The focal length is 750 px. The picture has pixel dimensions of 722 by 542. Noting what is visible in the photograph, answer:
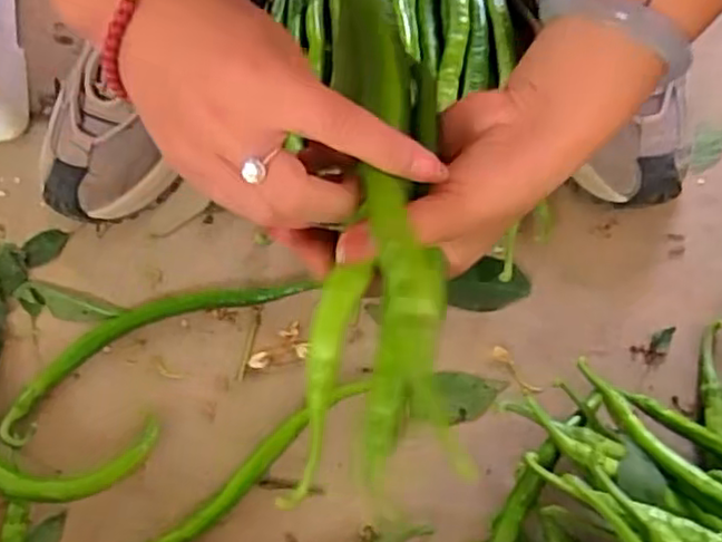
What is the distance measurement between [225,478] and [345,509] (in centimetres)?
7.6

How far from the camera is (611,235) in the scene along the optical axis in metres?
0.525

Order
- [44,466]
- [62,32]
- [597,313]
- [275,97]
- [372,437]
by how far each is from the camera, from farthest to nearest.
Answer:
[62,32] → [597,313] → [44,466] → [372,437] → [275,97]

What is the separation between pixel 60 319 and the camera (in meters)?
0.493

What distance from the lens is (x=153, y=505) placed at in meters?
0.453

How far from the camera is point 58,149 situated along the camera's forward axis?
481 mm

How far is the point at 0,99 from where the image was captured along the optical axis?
1.650 ft

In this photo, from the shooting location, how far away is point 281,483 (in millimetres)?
463

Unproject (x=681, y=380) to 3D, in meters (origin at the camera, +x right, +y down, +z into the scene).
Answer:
(0.203, 0.069, 0.486)

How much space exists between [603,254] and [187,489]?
1.031 feet

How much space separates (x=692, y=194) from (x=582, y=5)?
268mm

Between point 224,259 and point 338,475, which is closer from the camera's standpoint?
point 338,475

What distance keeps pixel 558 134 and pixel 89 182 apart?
0.307 metres

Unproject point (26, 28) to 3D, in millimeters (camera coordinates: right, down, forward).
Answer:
(-266, -192, 576)

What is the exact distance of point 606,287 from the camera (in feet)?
1.675

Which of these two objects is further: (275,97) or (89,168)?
(89,168)

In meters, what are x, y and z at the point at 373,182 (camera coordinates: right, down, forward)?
(0.004, -0.033, 0.278)

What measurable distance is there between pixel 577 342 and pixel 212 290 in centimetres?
24.5

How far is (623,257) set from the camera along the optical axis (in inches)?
20.41

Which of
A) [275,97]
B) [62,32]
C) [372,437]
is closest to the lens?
[275,97]

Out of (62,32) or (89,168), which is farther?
(62,32)

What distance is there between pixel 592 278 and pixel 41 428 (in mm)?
371

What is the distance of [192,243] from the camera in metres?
0.516
